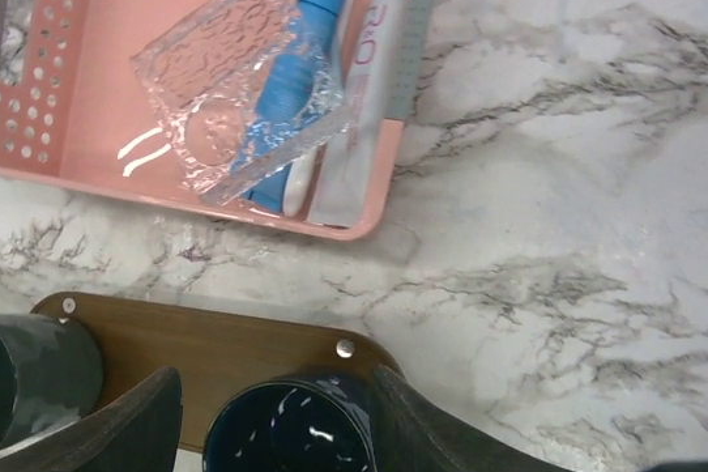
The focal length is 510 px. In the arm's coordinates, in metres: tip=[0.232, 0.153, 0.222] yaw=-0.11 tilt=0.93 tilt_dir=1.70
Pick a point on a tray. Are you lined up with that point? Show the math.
Tray: at (221, 352)
Where the gripper would land if lowered vertically: (377, 344)
Offset right in the picture: about -0.107 m
Offset up in the picture: about -0.006 m
Picture right, in the arm's axes = (cos(yaw), sin(yaw)) = (cos(-0.11), sin(-0.11)) = (0.994, -0.110)
Picture up, in the arm's axes = (-sin(yaw), cos(yaw)) = (0.110, 0.994)
Move = offset right * picture right + offset up * picture up = -0.107 * (0.994, -0.110) + (-0.006) * (0.110, 0.994) = (-0.107, 0.006) m
Goal = tip + move = (0.232, 0.153) + (-0.107, 0.006) = (0.125, 0.159) m
Length of the move = sqrt((-0.107)^2 + 0.006^2) = 0.107 m
Lined up (within 0.02 m)? 0.107 >= 0.02, so no
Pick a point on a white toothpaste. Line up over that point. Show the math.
White toothpaste: at (337, 204)
Where the gripper would land if lowered vertically: (377, 344)
Offset right in the picture: about -0.020 m
Offset up in the picture: about 0.087 m
Picture right, in the arm's axes = (cos(yaw), sin(yaw)) = (cos(-0.11), sin(-0.11)) = (0.994, -0.110)
Picture up, in the arm's axes = (-sin(yaw), cos(yaw)) = (0.110, 0.994)
Move = offset right * picture right + offset up * picture up = -0.020 * (0.994, -0.110) + 0.087 * (0.110, 0.994) = (-0.010, 0.089) m
Goal = tip + move = (0.232, 0.153) + (-0.010, 0.089) = (0.222, 0.242) m
Length of the move = sqrt((-0.010)^2 + 0.089^2) = 0.090 m
Lined up already (within 0.02 m)? 0.090 >= 0.02, so no
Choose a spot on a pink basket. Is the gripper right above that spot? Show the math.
Pink basket: at (56, 128)
Where the gripper would land if lowered vertically: (377, 344)
Offset right in the picture: about -0.252 m
Offset up in the picture: about 0.172 m
Picture right, in the arm's axes = (cos(yaw), sin(yaw)) = (cos(-0.11), sin(-0.11)) = (0.994, -0.110)
Picture up, in the arm's axes = (-sin(yaw), cos(yaw)) = (0.110, 0.994)
Move = offset right * picture right + offset up * picture up = -0.252 * (0.994, -0.110) + 0.172 * (0.110, 0.994) = (-0.232, 0.199) m
Goal = tip + move = (0.232, 0.153) + (-0.232, 0.199) = (0.000, 0.352) m
Length of the move = sqrt((-0.232)^2 + 0.199^2) = 0.306 m
Lined up (within 0.02 m)? 0.306 >= 0.02, so no
